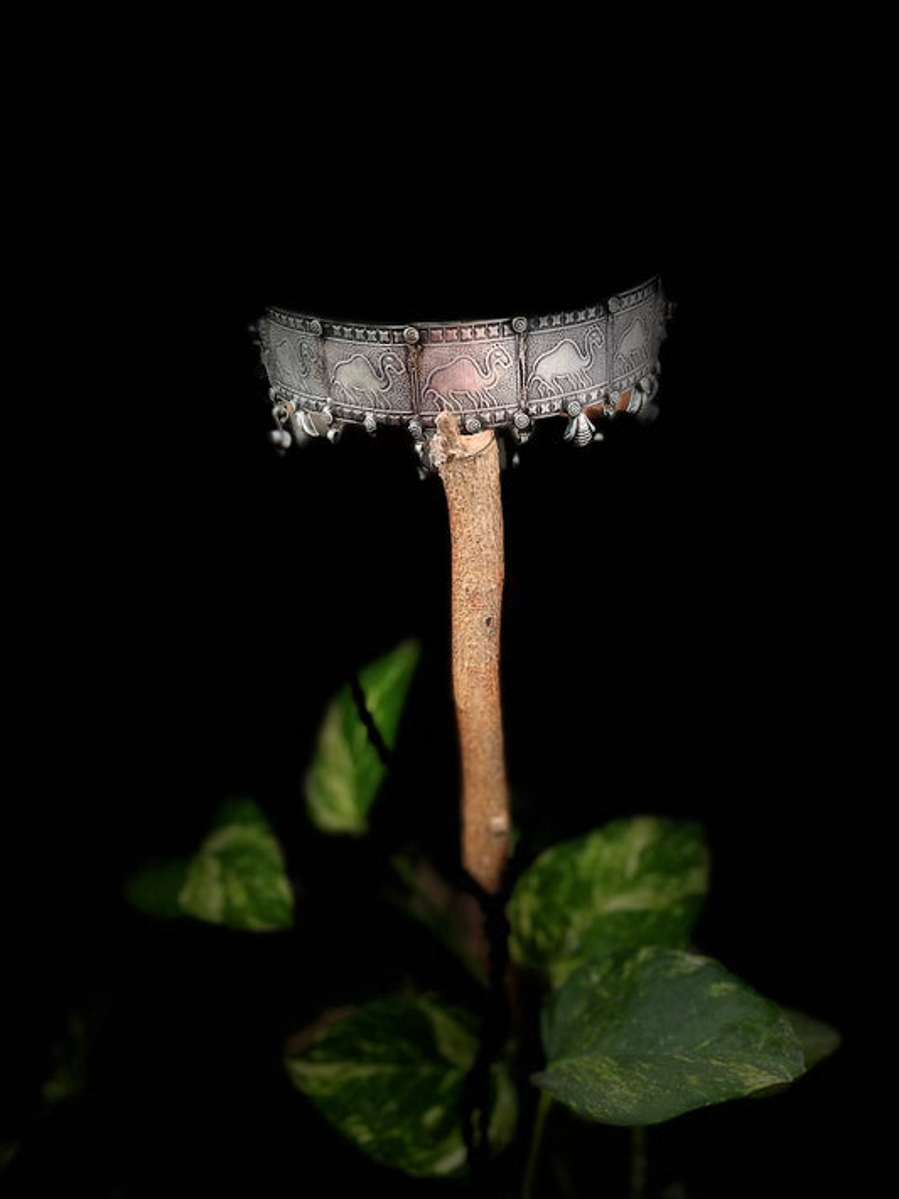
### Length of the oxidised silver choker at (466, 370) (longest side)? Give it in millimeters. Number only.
117

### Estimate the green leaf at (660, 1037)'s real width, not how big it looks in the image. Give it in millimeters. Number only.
57

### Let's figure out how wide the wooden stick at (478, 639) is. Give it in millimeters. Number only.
15

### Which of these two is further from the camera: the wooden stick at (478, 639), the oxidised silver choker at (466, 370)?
wooden stick

